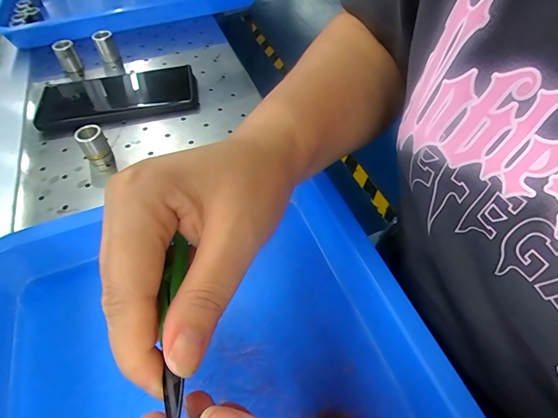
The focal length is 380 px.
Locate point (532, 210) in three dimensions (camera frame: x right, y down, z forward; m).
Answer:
(0.109, 0.001, 0.162)

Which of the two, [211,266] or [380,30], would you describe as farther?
[380,30]

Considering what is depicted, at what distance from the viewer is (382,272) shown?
25.5cm

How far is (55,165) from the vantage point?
1.187 feet

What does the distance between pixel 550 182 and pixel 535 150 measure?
1.4cm

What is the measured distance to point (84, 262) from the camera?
283 mm

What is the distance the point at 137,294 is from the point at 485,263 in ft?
0.534

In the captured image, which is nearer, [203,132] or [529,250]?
[529,250]

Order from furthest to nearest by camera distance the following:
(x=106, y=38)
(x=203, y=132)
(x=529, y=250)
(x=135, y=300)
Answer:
1. (x=106, y=38)
2. (x=203, y=132)
3. (x=529, y=250)
4. (x=135, y=300)

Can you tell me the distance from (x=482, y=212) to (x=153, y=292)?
153 millimetres

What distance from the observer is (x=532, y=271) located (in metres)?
0.165

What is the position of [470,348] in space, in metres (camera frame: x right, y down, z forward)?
(0.118, 0.086, 0.234)

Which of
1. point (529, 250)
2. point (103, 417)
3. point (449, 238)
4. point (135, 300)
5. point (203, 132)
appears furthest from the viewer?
point (203, 132)

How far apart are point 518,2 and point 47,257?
31.4cm

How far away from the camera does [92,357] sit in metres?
0.270

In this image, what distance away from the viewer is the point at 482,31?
16.4 cm

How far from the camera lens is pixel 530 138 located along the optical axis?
160 millimetres

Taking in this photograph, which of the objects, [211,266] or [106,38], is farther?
[106,38]

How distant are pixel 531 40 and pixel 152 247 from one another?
0.170m

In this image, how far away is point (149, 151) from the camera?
0.365 metres

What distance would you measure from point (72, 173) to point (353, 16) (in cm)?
28.2

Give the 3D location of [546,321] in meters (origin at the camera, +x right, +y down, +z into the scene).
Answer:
(0.114, 0.048, 0.162)

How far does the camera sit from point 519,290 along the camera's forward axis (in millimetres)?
172
